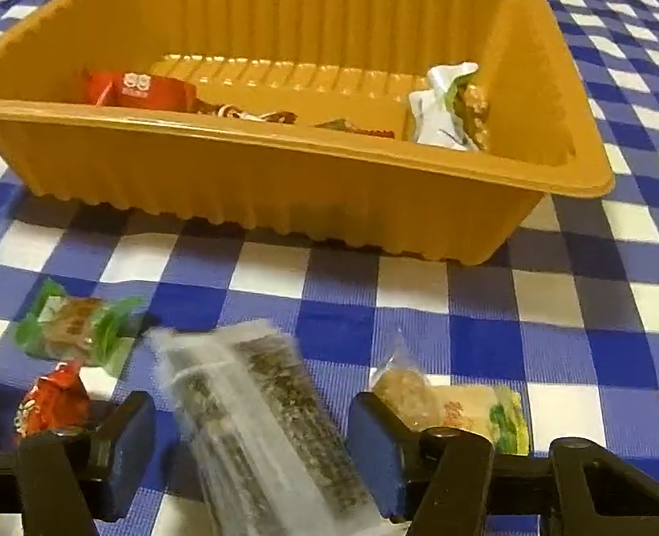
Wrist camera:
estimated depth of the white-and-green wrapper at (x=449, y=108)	265 millimeters
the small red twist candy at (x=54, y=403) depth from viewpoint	162 millimeters
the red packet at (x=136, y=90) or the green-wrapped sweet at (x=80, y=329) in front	the green-wrapped sweet
